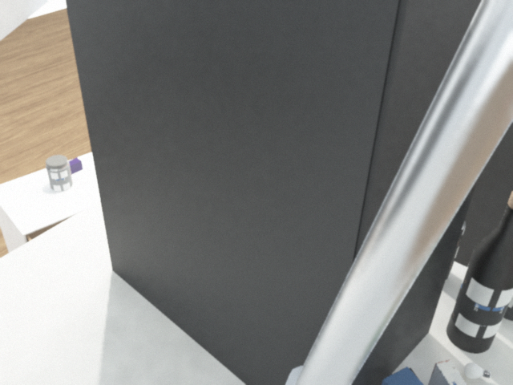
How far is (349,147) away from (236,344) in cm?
43.5

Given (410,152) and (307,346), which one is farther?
(307,346)

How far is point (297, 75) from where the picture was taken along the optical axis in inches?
20.55

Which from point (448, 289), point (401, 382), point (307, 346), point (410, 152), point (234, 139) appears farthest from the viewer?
point (448, 289)

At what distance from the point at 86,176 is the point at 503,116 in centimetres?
186.7

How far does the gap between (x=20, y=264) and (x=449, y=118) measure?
36.65 inches

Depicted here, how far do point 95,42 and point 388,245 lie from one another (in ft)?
1.668

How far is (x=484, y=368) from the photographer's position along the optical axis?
908 mm

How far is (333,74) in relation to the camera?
0.492 m

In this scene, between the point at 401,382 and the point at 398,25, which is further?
the point at 401,382

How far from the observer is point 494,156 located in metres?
1.315

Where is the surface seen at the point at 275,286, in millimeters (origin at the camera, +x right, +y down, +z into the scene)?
(24, 118, 698)

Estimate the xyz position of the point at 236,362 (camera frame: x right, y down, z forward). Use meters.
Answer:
(-0.030, 0.264, 0.861)

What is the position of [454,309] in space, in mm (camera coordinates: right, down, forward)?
(332, 195, 928)

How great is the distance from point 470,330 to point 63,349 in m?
0.667

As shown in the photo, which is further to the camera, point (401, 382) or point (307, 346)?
point (401, 382)

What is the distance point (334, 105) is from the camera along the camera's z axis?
0.506m

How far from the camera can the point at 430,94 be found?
20.59 inches

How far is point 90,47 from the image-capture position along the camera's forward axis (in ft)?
2.526

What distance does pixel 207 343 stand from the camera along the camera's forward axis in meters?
0.907

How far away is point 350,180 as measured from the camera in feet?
1.741

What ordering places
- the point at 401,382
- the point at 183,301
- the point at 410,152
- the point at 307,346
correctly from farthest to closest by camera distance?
the point at 183,301, the point at 401,382, the point at 307,346, the point at 410,152

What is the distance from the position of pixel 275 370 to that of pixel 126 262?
1.185 feet
